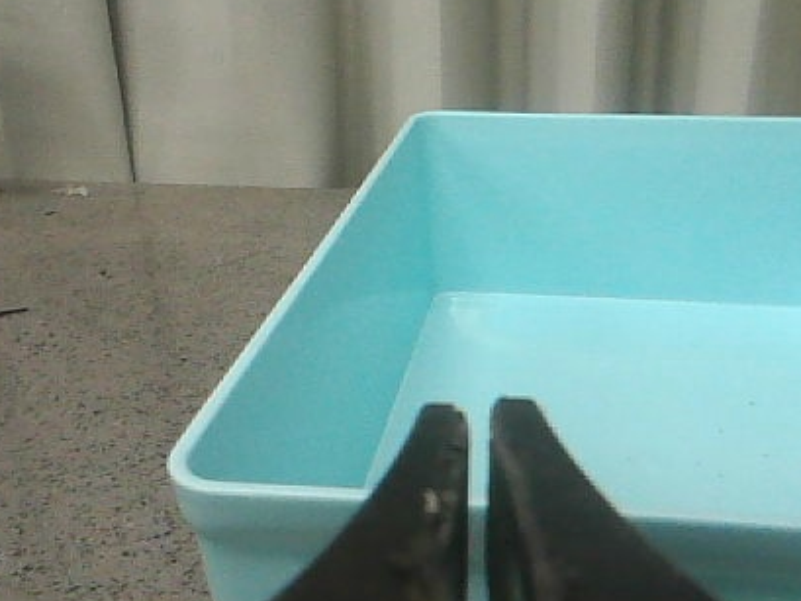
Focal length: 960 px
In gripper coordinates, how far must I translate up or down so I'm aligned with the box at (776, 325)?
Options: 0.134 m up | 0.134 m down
0.134 m down
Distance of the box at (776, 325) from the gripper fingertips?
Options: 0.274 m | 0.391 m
0.391 m
